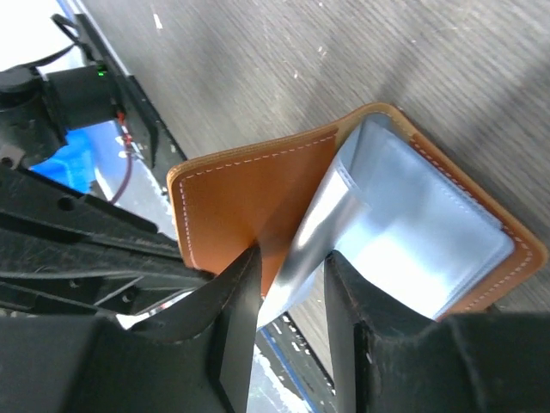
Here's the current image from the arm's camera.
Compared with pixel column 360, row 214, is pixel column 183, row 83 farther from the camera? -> yes
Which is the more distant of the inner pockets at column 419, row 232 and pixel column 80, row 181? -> pixel column 80, row 181
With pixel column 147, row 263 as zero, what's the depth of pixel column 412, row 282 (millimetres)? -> -41 mm
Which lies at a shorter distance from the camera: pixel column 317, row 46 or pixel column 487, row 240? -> pixel column 487, row 240
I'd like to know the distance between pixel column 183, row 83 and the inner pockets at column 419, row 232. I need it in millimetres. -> 227 mm
